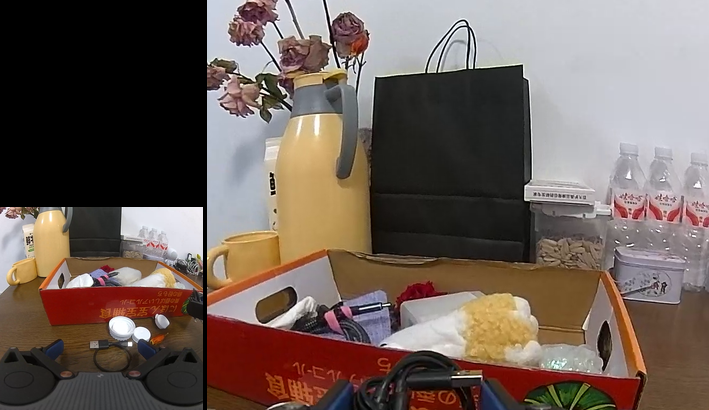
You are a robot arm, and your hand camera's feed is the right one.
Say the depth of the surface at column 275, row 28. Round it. 79 cm
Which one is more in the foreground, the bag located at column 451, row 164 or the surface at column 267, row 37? The bag located at column 451, row 164
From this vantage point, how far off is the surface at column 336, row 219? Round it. 52 cm
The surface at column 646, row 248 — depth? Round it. 58 cm
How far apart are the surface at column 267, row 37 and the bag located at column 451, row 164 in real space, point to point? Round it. 58 cm
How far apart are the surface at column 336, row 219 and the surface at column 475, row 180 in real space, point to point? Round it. 21 cm
